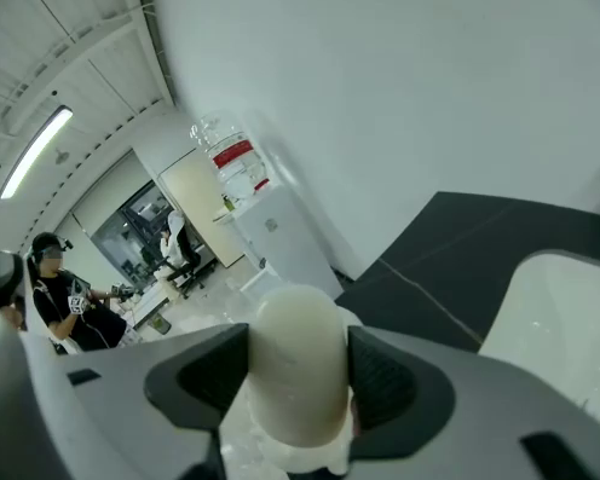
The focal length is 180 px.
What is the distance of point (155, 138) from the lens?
83.99 inches

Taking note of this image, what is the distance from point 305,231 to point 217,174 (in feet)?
1.73

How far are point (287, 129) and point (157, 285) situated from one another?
3.56 metres

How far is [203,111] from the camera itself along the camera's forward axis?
1.36 meters

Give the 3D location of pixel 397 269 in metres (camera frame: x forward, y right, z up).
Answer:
(0.245, 0.141, -0.043)

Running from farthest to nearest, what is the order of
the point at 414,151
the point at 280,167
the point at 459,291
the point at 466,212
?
the point at 280,167, the point at 414,151, the point at 466,212, the point at 459,291

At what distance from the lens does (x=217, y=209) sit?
2.51m

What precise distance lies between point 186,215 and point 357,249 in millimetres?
2529

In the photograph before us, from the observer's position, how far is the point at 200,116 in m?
1.59

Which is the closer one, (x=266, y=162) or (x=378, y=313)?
(x=378, y=313)

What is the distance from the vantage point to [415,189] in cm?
36.4

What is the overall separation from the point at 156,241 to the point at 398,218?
3.65 m

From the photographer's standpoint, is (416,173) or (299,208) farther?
(299,208)

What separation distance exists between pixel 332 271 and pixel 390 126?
86.3cm

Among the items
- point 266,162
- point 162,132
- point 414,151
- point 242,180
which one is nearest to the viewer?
point 414,151

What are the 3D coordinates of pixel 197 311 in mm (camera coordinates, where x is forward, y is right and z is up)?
(2105, -1315, -931)

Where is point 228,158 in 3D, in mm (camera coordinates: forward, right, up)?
(732, -318, 357)

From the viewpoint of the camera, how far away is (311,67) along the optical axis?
1.100 feet

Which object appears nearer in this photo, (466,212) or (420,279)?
(420,279)

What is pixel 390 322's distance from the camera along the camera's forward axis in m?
0.19

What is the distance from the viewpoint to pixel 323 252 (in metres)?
1.23

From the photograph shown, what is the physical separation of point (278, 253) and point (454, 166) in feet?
2.53

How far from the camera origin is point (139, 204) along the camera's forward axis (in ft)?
8.16
